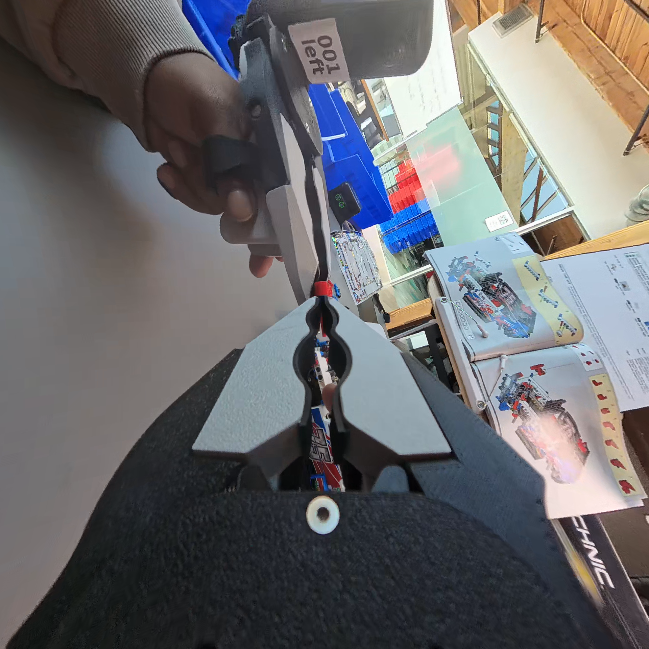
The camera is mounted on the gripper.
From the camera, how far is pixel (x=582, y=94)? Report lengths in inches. Approximately 139.6 in.
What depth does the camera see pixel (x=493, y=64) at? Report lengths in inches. Looks like 168.8 in.
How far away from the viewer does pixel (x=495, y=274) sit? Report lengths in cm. I'd estimate 51.9 cm.
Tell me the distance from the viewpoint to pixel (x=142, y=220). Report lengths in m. 0.215 m from the camera.
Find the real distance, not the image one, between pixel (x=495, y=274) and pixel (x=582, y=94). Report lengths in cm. The distance is about 517.2 cm.
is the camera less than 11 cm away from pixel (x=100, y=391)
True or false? false
